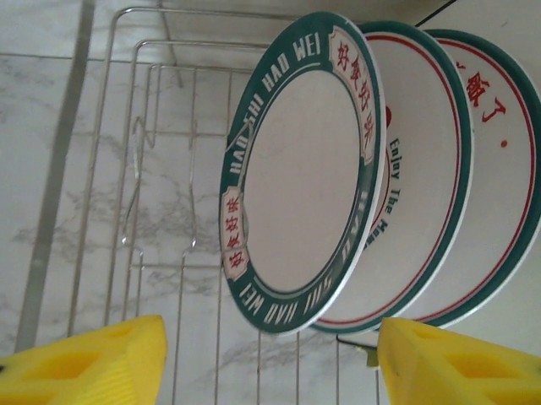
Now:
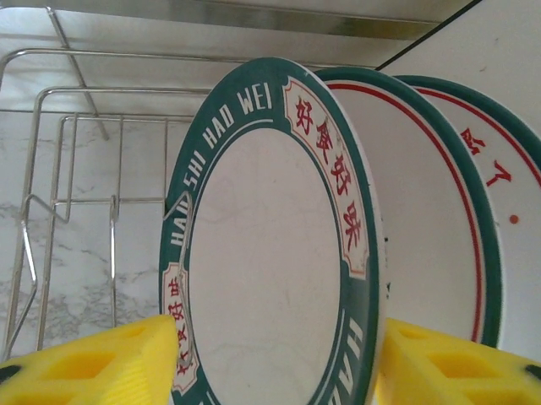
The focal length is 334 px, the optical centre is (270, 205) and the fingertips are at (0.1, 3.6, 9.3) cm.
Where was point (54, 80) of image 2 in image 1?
[146, 34]
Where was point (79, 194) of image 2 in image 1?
[161, 129]
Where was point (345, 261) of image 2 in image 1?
[362, 156]
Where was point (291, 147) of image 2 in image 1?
[332, 82]
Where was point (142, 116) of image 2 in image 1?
[210, 68]
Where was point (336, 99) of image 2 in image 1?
[364, 40]
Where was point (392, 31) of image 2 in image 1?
out of view
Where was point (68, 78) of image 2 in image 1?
[157, 32]
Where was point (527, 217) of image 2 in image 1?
[513, 142]
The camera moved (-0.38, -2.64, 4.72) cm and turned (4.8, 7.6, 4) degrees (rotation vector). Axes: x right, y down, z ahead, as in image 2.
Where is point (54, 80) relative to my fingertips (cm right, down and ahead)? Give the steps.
Same point in image 1: (146, 34)
Lens distortion: small
Corrected for the turn = (146, 34) rotated by (-4.8, -7.6, -4) degrees = (87, 69)
Disparity in x = 87 - 54 = 33 px
Pixels from centre = 87 - 270 = -183 px
Depth = (focal length * move right - pixels from centre * move ahead) / disparity = (334 * (-0.38) - (-183) * 4.72) / 33 = (-126.92 - (-863.76)) / 33 = 736.84 / 33 = 22.3 cm
Right of the camera ≈ -14.6 cm
Down from the camera ≈ -8.5 cm
Offset = (right, down, depth) - fingertips = (-14.6, -8.5, 22.3) - (0.1, 3.6, 9.3) = (-14.7, -12.1, 13.0) cm
Between the fingers? no
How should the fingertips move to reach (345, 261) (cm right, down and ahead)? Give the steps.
Same point in image 1: (362, 156)
Lens distortion: small
Corrected for the turn = (362, 156) rotated by (-4.8, -7.6, -4) degrees = (313, 181)
Disparity in y = 181 - 261 = -80 px
Pixels from centre = 181 - 205 = -24 px
Depth = (focal length * move down - pixels from centre * move ahead) / disparity = (334 * (-2.64) - (-24) * 4.72) / (-80) = (-881.76 - (-113.28)) / (-80) = -768.48 / (-80) = 9.6 cm
Right of the camera = (x - centre x) * depth / focal length = (345 - 270) * 9.6 / 334 = 2.2 cm
Down from the camera = (y - centre y) * depth / focal length = (261 - 205) * 9.6 / 334 = 1.6 cm
Offset = (right, down, depth) - fingertips = (2.2, 1.6, 9.6) - (0.1, 3.6, 9.3) = (2.1, -2.0, 0.3) cm
Between the fingers? maybe
